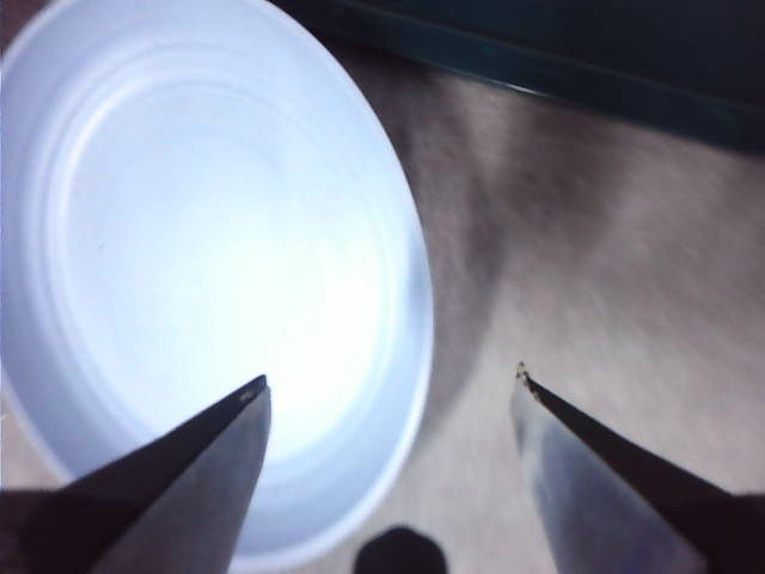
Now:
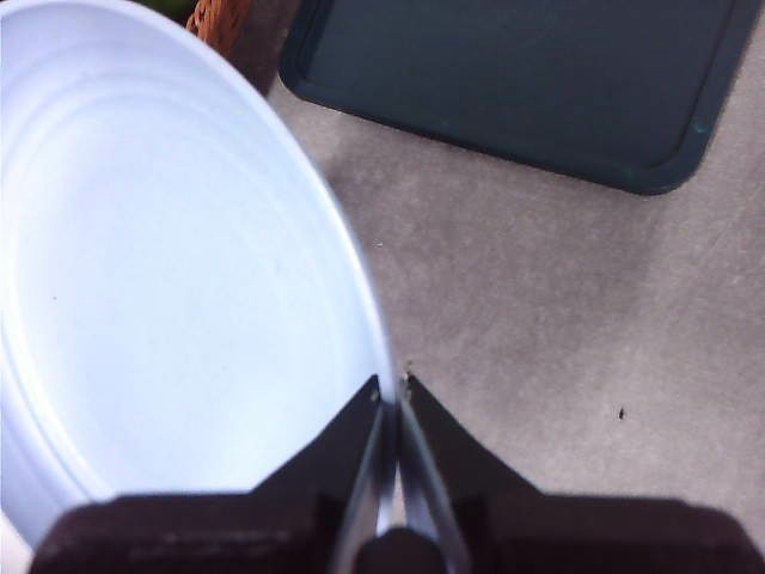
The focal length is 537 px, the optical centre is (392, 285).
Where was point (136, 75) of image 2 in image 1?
out of view
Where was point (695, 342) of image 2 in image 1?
out of view
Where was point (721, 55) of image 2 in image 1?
out of view
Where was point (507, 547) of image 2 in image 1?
on the gripper
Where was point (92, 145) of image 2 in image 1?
out of view
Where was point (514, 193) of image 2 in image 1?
[482, 157]
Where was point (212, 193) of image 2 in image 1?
out of view
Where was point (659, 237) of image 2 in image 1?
out of view
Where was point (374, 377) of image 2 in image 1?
on the gripper
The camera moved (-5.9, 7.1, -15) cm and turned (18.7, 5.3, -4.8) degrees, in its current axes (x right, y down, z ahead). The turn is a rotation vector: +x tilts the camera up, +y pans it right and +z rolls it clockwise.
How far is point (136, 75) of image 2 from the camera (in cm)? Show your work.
Match in image 1: out of view, so can't triangulate
Depth ≈ 14.9 cm
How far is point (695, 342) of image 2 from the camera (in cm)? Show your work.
Match in image 1: out of view, so can't triangulate
Depth ≈ 27.5 cm
